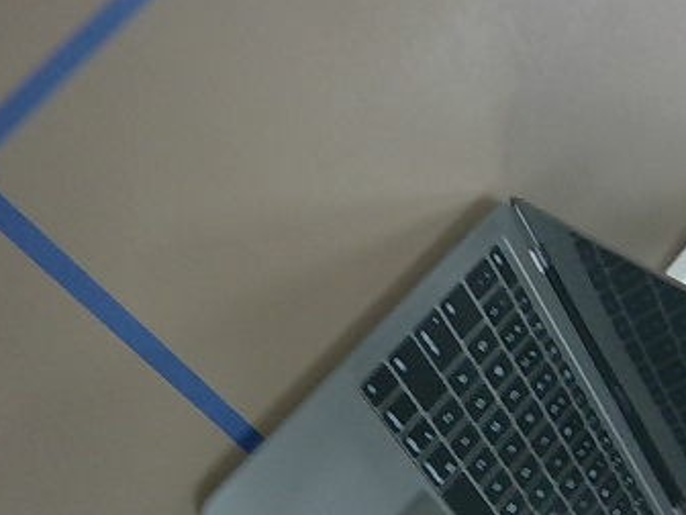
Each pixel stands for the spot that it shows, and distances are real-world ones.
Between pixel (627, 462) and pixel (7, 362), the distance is 364 millimetres.
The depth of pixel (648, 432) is 531 millimetres.
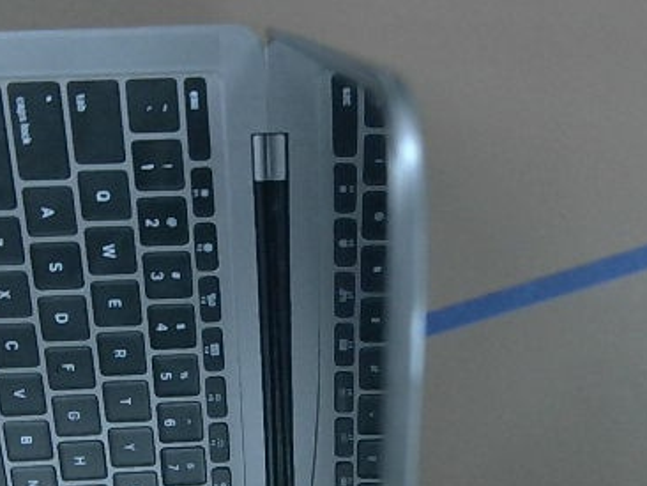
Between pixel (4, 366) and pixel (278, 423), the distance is 94 millimetres.
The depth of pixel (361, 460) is 297 millimetres.
